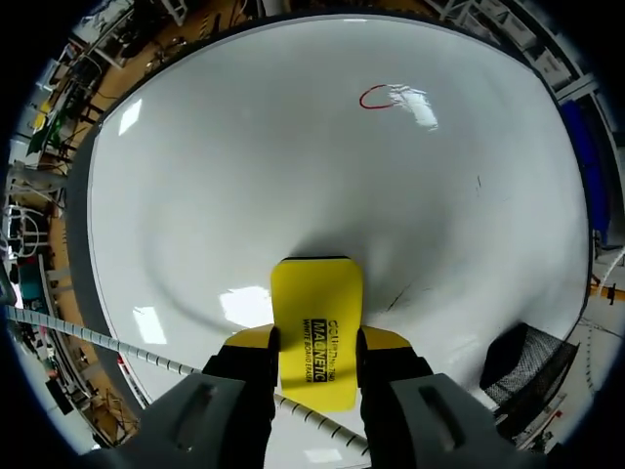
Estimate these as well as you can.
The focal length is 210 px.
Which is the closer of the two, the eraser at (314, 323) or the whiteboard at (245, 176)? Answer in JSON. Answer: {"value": "eraser"}
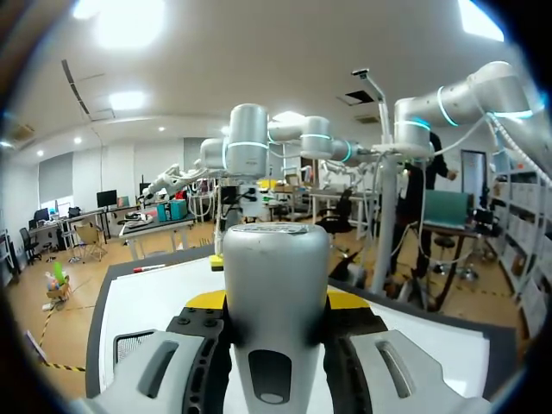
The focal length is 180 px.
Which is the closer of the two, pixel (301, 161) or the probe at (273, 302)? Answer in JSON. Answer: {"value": "probe at (273, 302)"}
